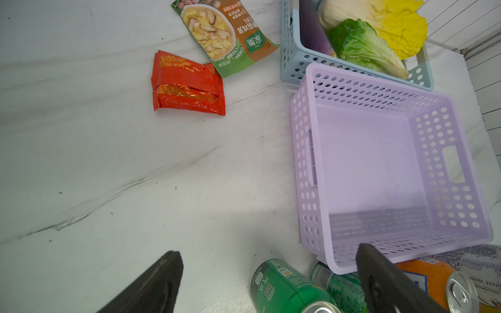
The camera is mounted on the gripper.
Operator: To check whether a tray fits between them, you run a ruler from the dark green can at pixel [284, 291] toward the red packet at pixel [186, 84]. Which way in the picture does it point, right or left?
Robot: Left
Operator: If fog creeps into the image from the top edge, which of the red packet at pixel [186, 84] or the dark green can at pixel [284, 291] is swallowed first?
Robot: The red packet
Operator: To crop the dark green can at pixel [284, 291] out of the photo while keeping the red packet at pixel [186, 84], which edge should you trim from: top or bottom?
Robot: Bottom
